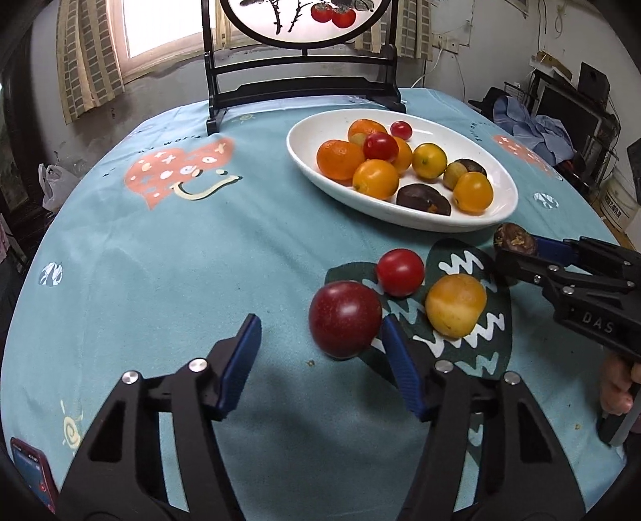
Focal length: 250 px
Operator: Which has more distance from the camera: the table located at (x=161, y=249) or point (x=268, y=363)? Tell me briefly.
Robot: The table located at (x=161, y=249) is more distant.
Operator: Estimate how far from the lens point (x=177, y=248) is. Report lengths in centimeters. Tell me briefly.
Robot: Somewhere near 17.1 centimeters.
Operator: Give me the depth of point (x=261, y=347). Report lengths in centimeters. Tell me briefly.
Robot: It's roughly 12.8 centimeters from the lens.
Operator: How far off is point (x=493, y=84) from whoever took this picture, in centimeters? Tell me briefly.
Robot: I'd estimate 90.5 centimeters.
Operator: I'd like to know which is nearer the camera: point (x=116, y=184) or point (x=148, y=328). Tell me briefly.
Robot: It looks like point (x=148, y=328) is nearer.
Operator: What's the distance from my viewpoint to point (x=192, y=162), in centimeters? Tell me briefly.
Robot: The camera is 25.9 centimeters from point (x=192, y=162).
Operator: how far the table located at (x=161, y=249) from point (x=268, y=363)
Report lengths in centimeters. Tell me briefly.
Robot: About 12.9 centimeters, straight-line.
